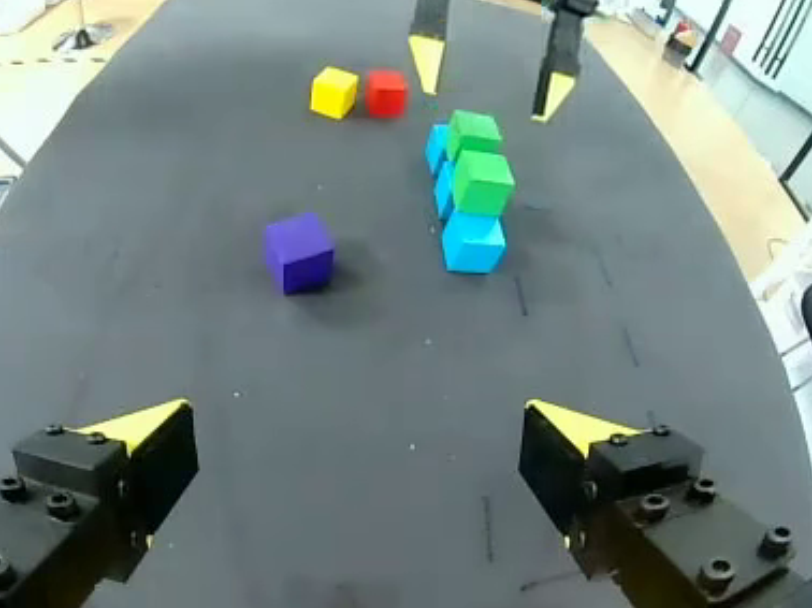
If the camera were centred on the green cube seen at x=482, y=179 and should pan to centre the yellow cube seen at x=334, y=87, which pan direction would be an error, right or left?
Right.
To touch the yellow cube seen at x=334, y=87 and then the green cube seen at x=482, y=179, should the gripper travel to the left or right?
Right.
